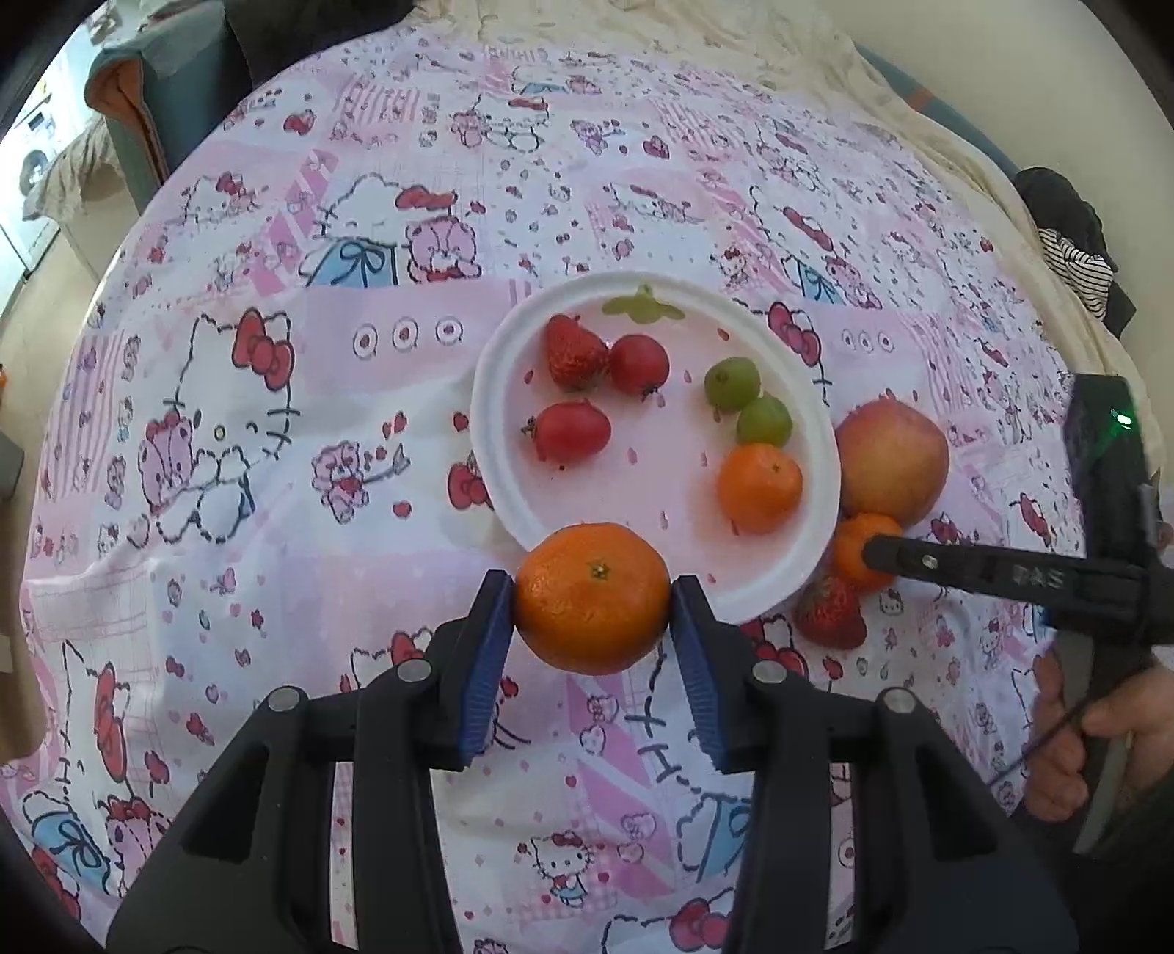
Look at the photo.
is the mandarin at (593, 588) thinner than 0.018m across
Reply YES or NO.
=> NO
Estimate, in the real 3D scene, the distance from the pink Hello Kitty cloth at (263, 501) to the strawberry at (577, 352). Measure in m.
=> Approximately 0.164m
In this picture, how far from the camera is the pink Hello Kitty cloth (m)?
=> Approximately 0.159m
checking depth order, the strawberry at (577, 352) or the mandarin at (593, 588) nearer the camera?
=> The mandarin
